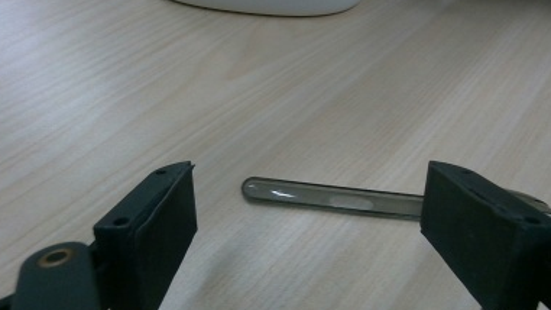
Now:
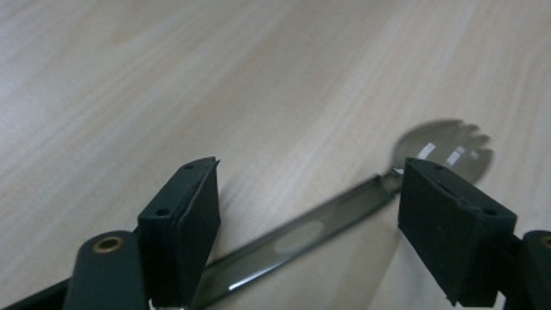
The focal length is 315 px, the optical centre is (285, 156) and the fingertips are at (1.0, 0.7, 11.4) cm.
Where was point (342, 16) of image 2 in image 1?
[416, 77]
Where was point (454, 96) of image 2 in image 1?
[517, 159]
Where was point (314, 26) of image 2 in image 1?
[391, 83]
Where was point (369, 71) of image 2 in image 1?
[437, 127]
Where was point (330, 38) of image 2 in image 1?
[404, 94]
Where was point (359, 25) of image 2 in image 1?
[431, 86]
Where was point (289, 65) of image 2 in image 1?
[366, 113]
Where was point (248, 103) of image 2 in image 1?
[329, 140]
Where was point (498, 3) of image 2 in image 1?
out of view
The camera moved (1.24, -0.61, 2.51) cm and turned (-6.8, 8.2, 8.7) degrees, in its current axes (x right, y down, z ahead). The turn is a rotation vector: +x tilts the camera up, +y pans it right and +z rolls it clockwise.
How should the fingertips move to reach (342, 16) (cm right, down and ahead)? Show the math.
In image 1: (416, 77)
Lens distortion: small, but the shift is too small to rely on once the turn is undone
Estimated depth ≈ 16.4 cm
Right of the camera = (x - centre x) · depth / focal length = (342 - 285) · 16.4 / 315 = 3.0 cm
Down from the camera = (y - centre y) · depth / focal length = (16 - 156) · 16.4 / 315 = -7.3 cm
From the fingertips = (right, down, depth) - fingertips = (3.0, -7.3, 16.4) - (1.0, 0.7, 11.4) = (2.0, -8.0, 5.0) cm
Between the fingers? no
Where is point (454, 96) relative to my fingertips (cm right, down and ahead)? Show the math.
In image 1: (517, 159)
Lens distortion: small
Without the rotation = (517, 159) rotated by (6.8, -8.2, -8.7) degrees = (451, 94)
Shift in x = 451 - 454 = -3 px, too small to triangulate
Estimated depth ≈ 14.5 cm
Right of the camera = (x - centre x) · depth / focal length = (454 - 285) · 14.5 / 315 = 7.8 cm
Down from the camera = (y - centre y) · depth / focal length = (96 - 156) · 14.5 / 315 = -2.8 cm
From the fingertips = (right, down, depth) - fingertips = (7.8, -2.8, 14.5) - (1.0, 0.7, 11.4) = (6.8, -3.5, 3.1) cm
Between the fingers? no
